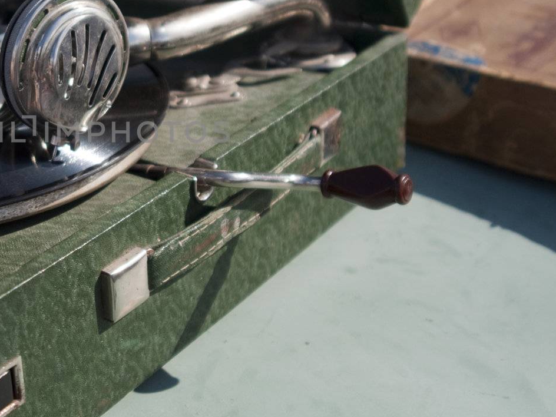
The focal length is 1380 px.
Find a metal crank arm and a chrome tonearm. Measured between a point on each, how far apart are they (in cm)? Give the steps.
Metal crank arm: pixel (328, 184), depth ≈ 67.0 cm
Chrome tonearm: pixel (104, 45), depth ≈ 68.8 cm
Gap in the image plane ≈ 12.8 cm
Depth gap = 68.8 - 67.0 = 1.8 cm
Straight-line distance = √(gap in the image plane² + depth gap²) = √(12.8² + 1.8²) = 12.9 cm
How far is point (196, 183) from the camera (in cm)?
69.0
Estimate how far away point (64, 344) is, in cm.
64.2
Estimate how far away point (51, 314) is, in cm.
63.0
